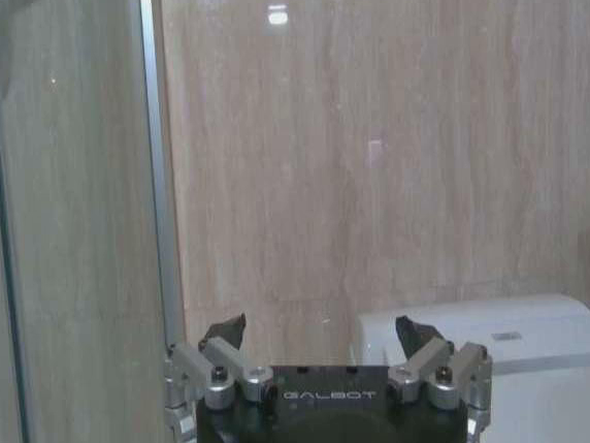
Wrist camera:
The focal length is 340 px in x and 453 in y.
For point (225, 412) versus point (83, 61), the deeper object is point (83, 61).
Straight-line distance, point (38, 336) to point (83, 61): 16.9 in.
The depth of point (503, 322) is 20.1 in.
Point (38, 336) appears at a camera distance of 27.6 in.
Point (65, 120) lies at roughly 27.1 in from the camera.
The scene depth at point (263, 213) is 27.8 in.
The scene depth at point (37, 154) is 27.2 in.
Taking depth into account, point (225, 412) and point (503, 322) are 20.6 in apart.
